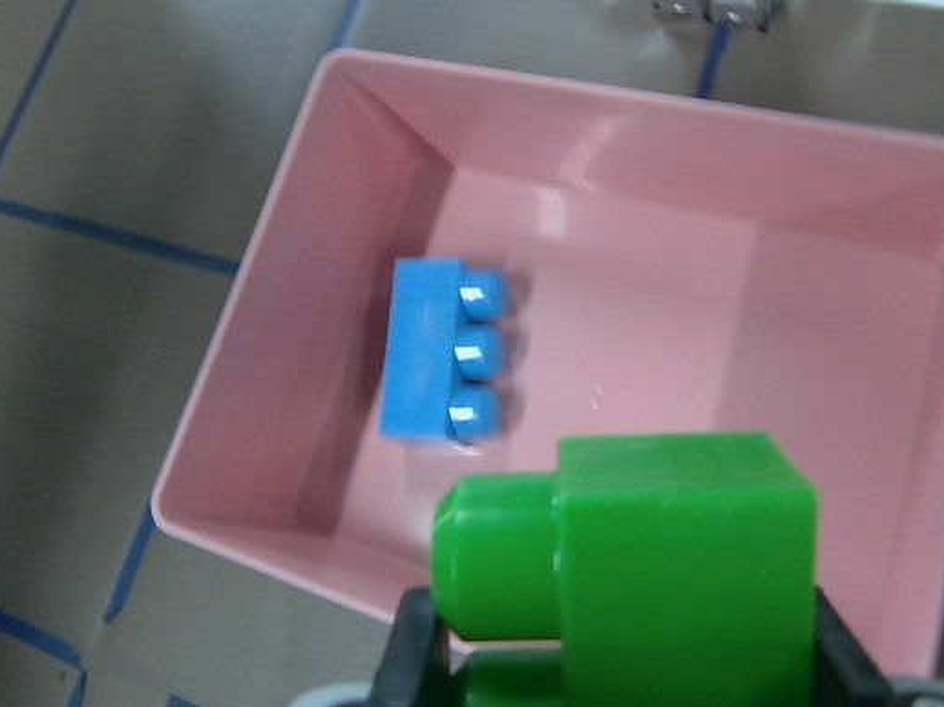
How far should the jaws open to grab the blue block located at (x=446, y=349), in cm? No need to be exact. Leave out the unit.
6
